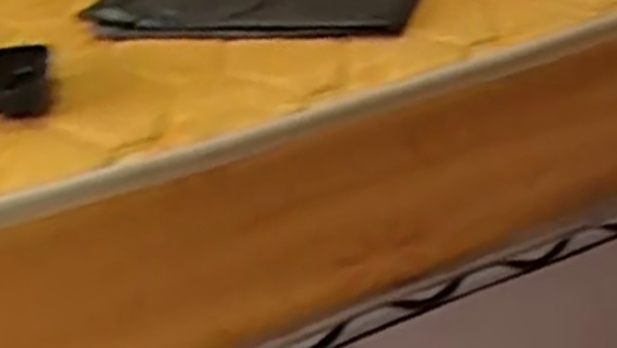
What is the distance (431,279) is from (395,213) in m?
0.078

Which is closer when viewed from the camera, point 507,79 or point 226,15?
point 507,79

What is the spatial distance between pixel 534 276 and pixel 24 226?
1.489 ft

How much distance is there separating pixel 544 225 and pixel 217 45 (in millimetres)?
338

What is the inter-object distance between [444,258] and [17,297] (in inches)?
14.11

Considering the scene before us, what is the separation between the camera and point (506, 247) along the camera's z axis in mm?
867

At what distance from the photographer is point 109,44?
35.27 inches

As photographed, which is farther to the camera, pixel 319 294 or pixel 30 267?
pixel 319 294

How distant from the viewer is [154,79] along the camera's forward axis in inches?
32.11

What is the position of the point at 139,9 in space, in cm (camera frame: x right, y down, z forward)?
(-15.9, -15.5, 92.3)

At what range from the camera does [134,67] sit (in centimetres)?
84.2

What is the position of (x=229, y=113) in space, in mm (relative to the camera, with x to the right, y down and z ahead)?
(-62, -47, 762)

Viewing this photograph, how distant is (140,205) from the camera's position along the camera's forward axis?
69.6 cm

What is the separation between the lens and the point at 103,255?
706mm

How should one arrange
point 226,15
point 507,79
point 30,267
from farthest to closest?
point 226,15
point 507,79
point 30,267

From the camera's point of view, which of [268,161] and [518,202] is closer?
[268,161]

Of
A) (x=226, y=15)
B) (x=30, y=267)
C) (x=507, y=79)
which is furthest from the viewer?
(x=226, y=15)

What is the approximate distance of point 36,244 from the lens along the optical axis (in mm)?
675

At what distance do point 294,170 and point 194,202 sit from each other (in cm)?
8.1

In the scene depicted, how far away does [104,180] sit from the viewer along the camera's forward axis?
0.669 m

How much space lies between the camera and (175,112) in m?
0.758

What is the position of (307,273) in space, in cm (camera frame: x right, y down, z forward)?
(0.0, 8.2, 79.9)

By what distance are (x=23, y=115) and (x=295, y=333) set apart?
0.897 ft
